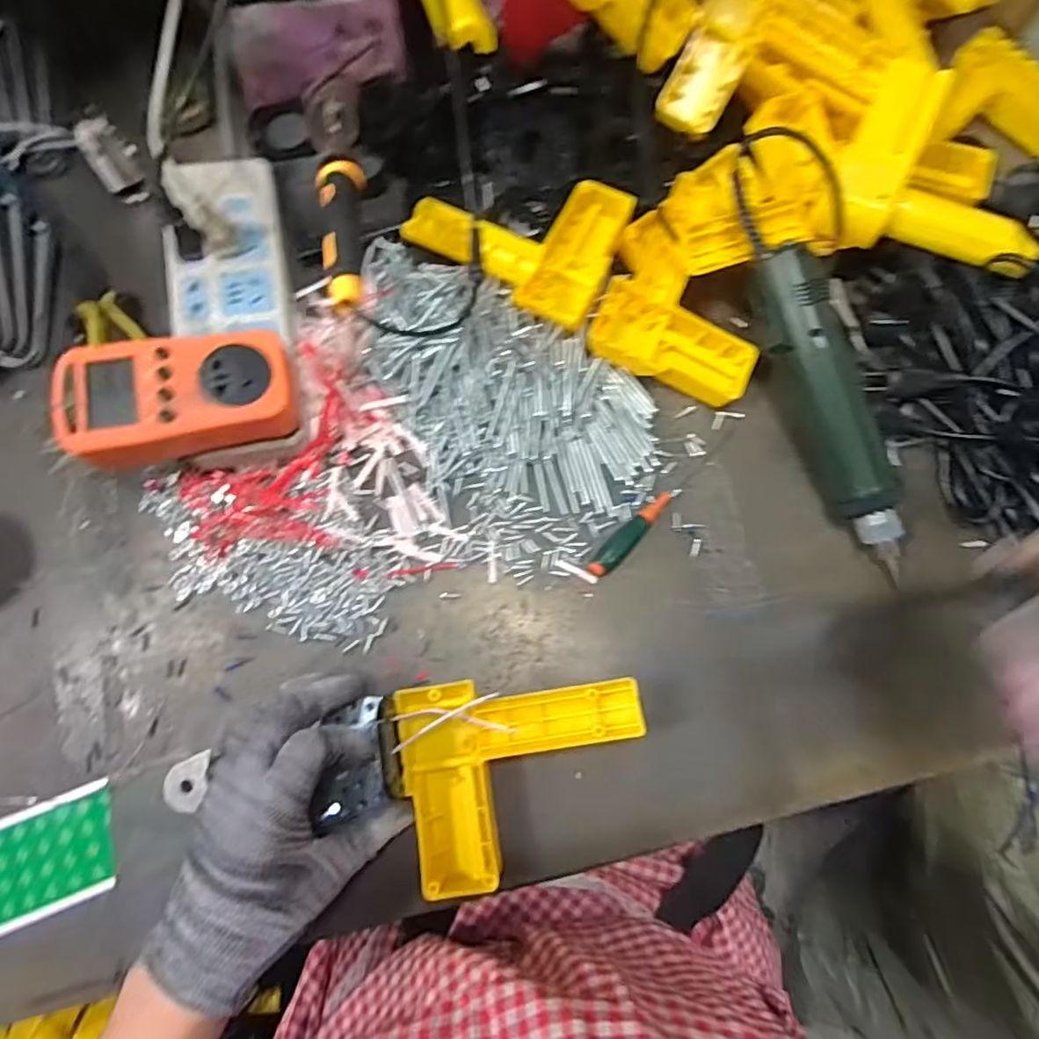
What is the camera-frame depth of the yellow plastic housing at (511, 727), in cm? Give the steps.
Opposite edges: (387, 717), (644, 717)
Actual size across the line of sight ≈ 15.6 cm
Size in the image = 644 − 387 = 257 px
Focal length ≈ 590 px
Depth = focal length × actual size / size in the image = 590 × 15.6 / 257 = 35.8 cm
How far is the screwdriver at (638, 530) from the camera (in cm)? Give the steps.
Opposite edges: (670, 491), (593, 576)
Actual size across the line of sight ≈ 7.9 cm
Size in the image = √((670 − 593)² + (576 − 491)²) = 115 px
Depth = focal length × actual size / size in the image = 590 × 7.9 / 115 = 40.5 cm
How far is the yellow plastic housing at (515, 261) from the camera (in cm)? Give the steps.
Opposite edges: (414, 206), (604, 287)
Actual size across the line of sight ≈ 15.2 cm
Size in the image = √((604 − 414)² + (287 − 206)²) = 207 px
Depth = focal length × actual size / size in the image = 590 × 15.2 / 207 = 43.3 cm
